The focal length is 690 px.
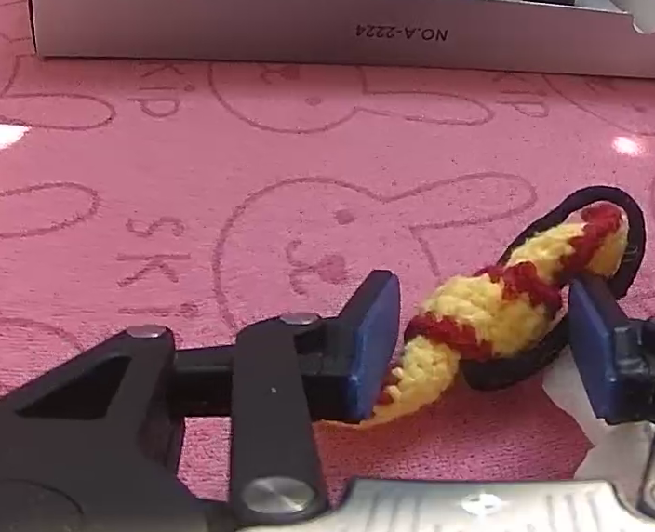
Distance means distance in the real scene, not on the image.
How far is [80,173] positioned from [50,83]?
59 millimetres

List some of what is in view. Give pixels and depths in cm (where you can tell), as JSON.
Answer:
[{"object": "open silver box", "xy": [355, 34], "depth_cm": 26.3}, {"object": "pink mat", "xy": [20, 137], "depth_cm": 22.4}, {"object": "yellow-and-red crocheted hair tie", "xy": [504, 299]}]

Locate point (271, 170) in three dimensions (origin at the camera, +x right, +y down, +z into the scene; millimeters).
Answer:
(-18, -30, 224)

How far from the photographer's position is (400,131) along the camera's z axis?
245mm

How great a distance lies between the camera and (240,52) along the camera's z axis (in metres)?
0.265

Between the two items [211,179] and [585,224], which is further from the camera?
[211,179]

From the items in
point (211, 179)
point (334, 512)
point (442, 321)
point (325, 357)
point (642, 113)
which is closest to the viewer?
point (334, 512)

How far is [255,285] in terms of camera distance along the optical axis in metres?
0.190

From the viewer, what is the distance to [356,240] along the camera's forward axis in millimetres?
205

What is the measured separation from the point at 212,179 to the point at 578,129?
142 mm

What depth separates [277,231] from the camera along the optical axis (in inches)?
8.08

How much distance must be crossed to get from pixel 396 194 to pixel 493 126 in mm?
59

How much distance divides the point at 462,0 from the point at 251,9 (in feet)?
0.274

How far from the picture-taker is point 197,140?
233 millimetres

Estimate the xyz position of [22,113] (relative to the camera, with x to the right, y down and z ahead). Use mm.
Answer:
(-114, -49, 234)

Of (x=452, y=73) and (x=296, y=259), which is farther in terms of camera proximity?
(x=452, y=73)

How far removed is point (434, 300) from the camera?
15.5cm

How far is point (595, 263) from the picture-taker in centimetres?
15.6
